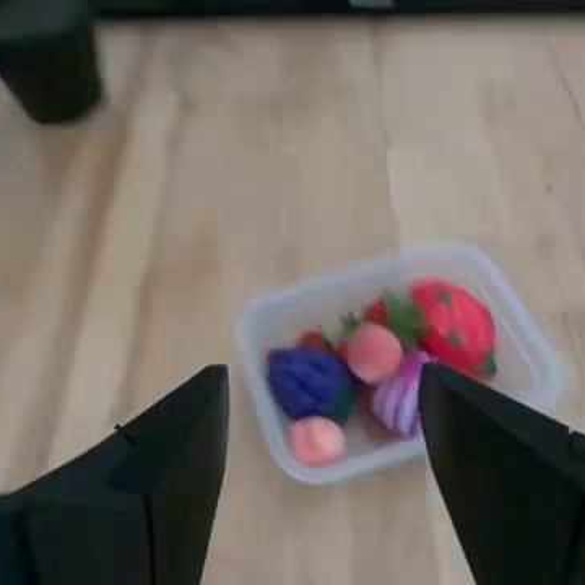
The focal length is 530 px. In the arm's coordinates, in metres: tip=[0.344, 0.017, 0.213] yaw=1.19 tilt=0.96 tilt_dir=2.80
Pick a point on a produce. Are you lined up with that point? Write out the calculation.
Produce: pixel (376, 366)
Spot straight below the gripper: (311, 550)
Error right in the picture ≈ 0.039 m
Error up in the picture ≈ 0.087 m
Picture right, in the arm's axes = (cos(yaw), sin(yaw)) = (cos(1.19), sin(1.19)) = (0.372, 0.928)
Picture up, in the arm's axes = (-sin(yaw), cos(yaw)) = (-0.928, 0.372)
Move = error right × picture right + error up × picture up = 0.039 × (0.372, 0.928) + 0.087 × (-0.928, 0.372) = (-0.066, 0.069) m
New position = tip + move = (0.344, 0.017) + (-0.066, 0.069) = (0.278, 0.086) m
Length of the move = √((-0.066)² + 0.069²) = 0.095 m
Lined up (within 0.02 m)? 0.095 ≥ 0.02, so no
